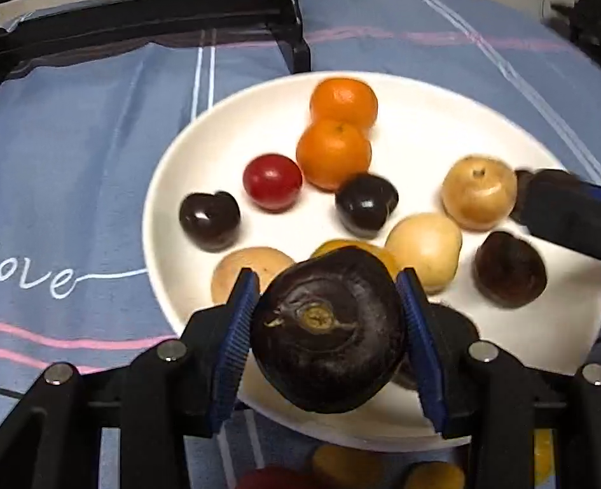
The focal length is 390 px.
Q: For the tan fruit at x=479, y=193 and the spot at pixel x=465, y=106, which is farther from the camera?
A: The spot at pixel x=465, y=106
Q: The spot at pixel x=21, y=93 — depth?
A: Approx. 29.7 cm
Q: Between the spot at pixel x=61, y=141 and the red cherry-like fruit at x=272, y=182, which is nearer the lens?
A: The red cherry-like fruit at x=272, y=182
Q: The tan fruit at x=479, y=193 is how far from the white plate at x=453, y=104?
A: Approx. 10.3 cm
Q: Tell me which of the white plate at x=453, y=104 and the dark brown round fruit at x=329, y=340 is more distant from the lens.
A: The white plate
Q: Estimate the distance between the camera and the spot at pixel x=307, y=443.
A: Approx. 15.4 cm
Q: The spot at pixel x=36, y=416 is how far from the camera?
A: Approx. 6.0 cm
